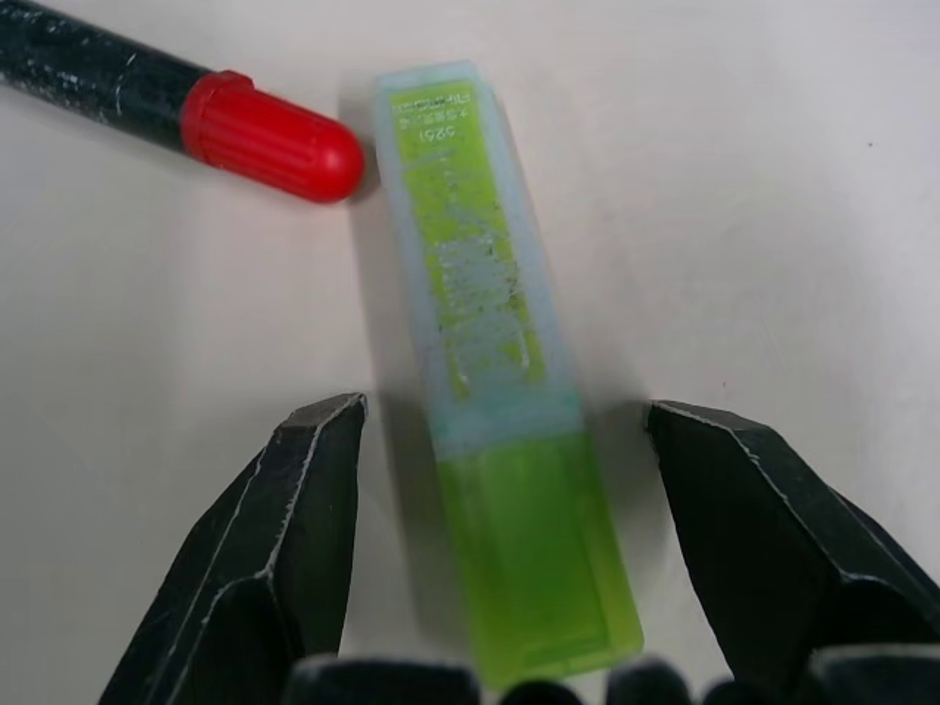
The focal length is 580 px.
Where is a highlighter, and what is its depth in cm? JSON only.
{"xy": [492, 382], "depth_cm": 9.3}
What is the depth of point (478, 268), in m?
0.100
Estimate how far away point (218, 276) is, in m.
0.114
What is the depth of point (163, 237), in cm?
11.6
